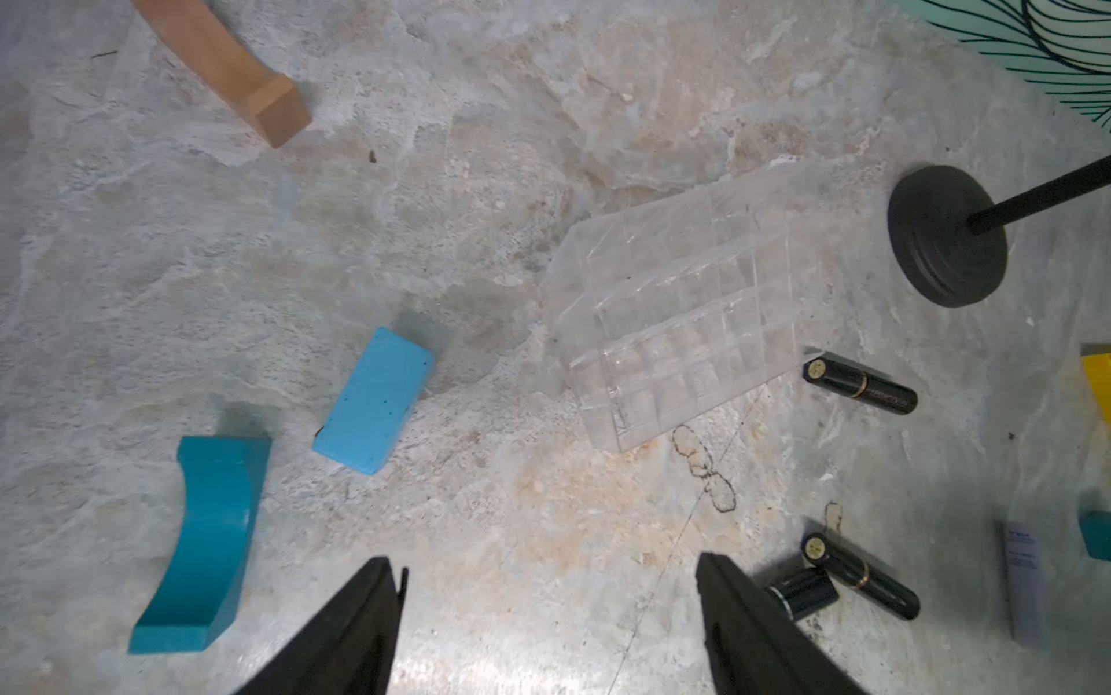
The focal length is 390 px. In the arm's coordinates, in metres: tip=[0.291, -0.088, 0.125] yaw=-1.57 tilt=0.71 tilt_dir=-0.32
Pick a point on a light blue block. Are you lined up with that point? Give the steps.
Light blue block: pixel (360, 432)
Where the gripper would land if lowered straight down: (491, 501)
Error right in the picture ≈ -0.060 m
Error up in the picture ≈ 0.033 m
Picture right, in the arm's axes = (cos(yaw), sin(yaw)) = (cos(-1.57), sin(-1.57)) = (0.001, -1.000)
Picture up, in the arm's axes = (-sin(yaw), cos(yaw)) = (1.000, 0.001)
Move = error right × picture right + error up × picture up = -0.060 × (0.001, -1.000) + 0.033 × (1.000, 0.001) = (0.033, 0.060) m
New position = tip + move = (0.291, -0.088) + (0.033, 0.060) = (0.324, -0.028) m
Distance to move = √(0.033² + 0.060²) = 0.068 m
Lined up (within 0.02 m)? 0.068 ≥ 0.02, so no
